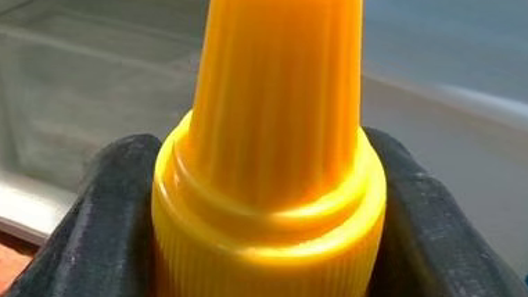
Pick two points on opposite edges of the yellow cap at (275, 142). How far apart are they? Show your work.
True span ≈ 2.5 cm
Edge pixels: (165, 142), (367, 142)
Apparent span = 367 − 165 = 202 px
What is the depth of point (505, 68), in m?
0.261
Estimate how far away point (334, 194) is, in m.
0.062
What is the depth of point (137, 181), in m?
0.073
